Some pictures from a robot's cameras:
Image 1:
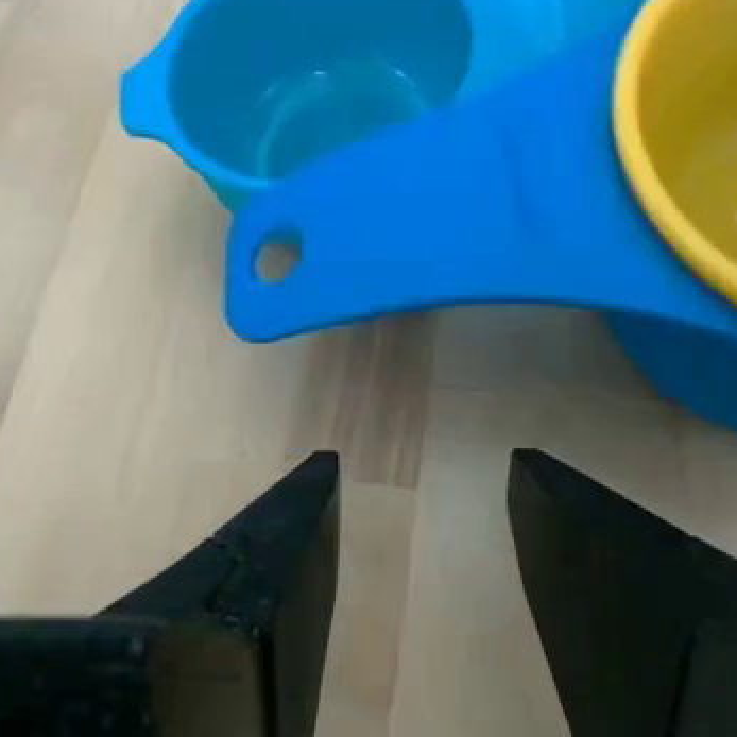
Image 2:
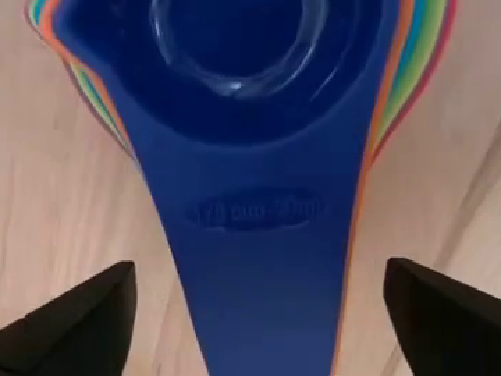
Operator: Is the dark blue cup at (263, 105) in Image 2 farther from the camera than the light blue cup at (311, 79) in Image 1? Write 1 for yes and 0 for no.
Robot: 0
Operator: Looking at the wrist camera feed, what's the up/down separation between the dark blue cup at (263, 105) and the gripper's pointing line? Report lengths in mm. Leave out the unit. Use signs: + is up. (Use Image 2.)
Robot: +44
